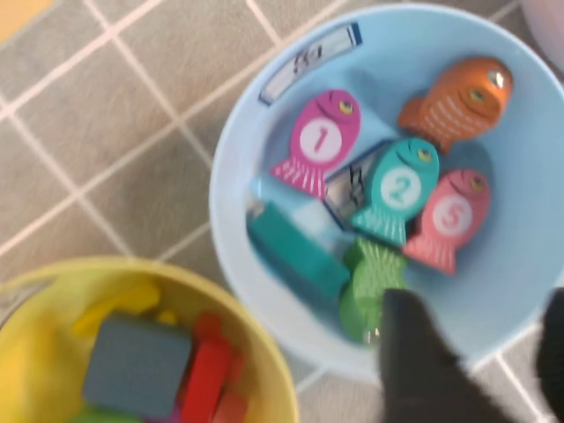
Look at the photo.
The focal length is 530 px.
What is the distance between the camera and the light blue bowl near (231, 181), in centimeters? 19.1 cm
Depth of the spot at pixel (185, 152) from the viewer, in centimeters? 21.9 cm
The spot at pixel (543, 298) is how far from the camera, in centimeters? 19.0 cm
Could you estimate how far the spot at pixel (70, 86) is from the camera, in centimeters? 21.3 cm
Between the spot at pixel (44, 178) and the spot at pixel (483, 31), what's closest to the camera? the spot at pixel (483, 31)
Estimate the true distance between the spot at pixel (543, 298) and the light blue bowl near (231, 181). Give it in centimeters. 11.7 cm
What's the z-distance of the spot at pixel (497, 132) from the camera, in centimeters? 20.0 cm
is the spot at pixel (441, 120) closer than 50 cm to the camera yes
